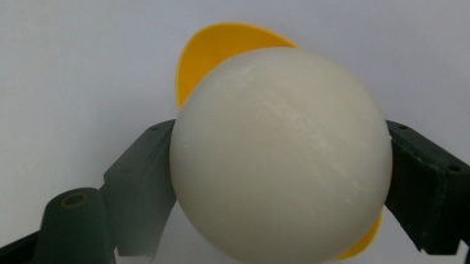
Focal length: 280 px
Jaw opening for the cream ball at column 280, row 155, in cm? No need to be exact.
6 centimetres

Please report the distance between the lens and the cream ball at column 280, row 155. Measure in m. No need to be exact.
0.07 metres

